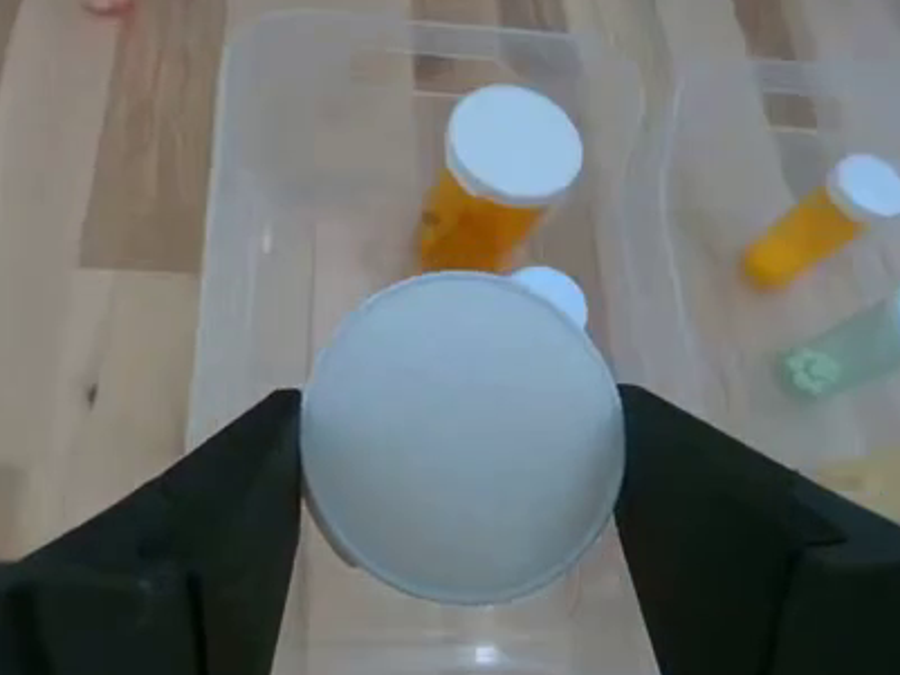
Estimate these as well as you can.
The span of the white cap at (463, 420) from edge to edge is 0.043 m.
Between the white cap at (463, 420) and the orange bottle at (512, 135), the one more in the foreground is the white cap.
